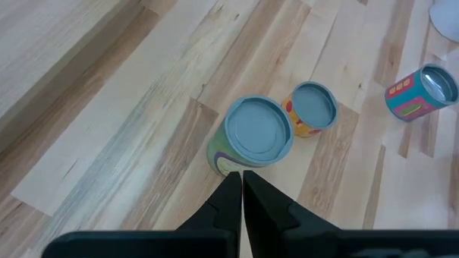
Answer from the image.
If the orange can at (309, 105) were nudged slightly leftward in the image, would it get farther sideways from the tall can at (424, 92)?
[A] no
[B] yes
B
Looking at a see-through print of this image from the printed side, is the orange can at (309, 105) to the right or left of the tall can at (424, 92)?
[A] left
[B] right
A
